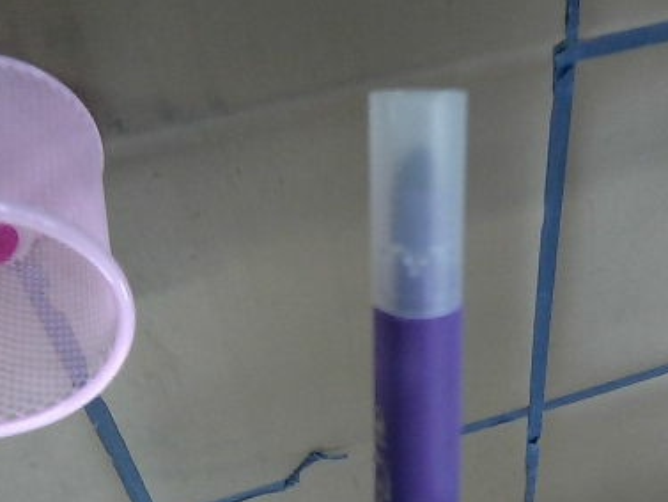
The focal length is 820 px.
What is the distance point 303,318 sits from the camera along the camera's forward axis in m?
0.402

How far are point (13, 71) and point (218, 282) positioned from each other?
0.131m

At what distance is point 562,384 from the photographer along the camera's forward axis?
0.494 m

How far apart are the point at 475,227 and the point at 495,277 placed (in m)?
0.038

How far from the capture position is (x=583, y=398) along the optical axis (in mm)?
511

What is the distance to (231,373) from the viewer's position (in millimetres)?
413

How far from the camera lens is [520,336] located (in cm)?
45.6

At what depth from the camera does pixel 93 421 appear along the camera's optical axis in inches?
16.06

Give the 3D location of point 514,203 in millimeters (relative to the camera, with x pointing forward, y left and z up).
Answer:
(391, -87, 23)

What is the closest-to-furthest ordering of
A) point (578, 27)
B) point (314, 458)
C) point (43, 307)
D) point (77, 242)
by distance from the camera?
point (77, 242) < point (43, 307) < point (578, 27) < point (314, 458)

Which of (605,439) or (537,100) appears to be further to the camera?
(605,439)

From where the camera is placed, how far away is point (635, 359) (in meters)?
0.499

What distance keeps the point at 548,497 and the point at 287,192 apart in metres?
0.346

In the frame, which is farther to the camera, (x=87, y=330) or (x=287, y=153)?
(x=287, y=153)

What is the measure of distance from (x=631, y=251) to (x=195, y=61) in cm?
25.8

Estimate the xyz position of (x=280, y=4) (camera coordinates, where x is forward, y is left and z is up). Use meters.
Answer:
(0.300, 0.019, 0.089)

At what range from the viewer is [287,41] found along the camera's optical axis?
310mm

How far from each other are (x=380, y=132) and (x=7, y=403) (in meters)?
0.186

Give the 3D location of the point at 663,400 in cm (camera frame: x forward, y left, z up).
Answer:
(53.7, -21.9, -9.9)

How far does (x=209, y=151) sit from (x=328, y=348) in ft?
0.445

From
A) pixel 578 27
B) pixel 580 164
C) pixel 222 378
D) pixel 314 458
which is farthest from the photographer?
pixel 314 458

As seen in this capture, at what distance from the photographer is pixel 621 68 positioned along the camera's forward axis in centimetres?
35.8

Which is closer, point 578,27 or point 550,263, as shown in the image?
point 578,27
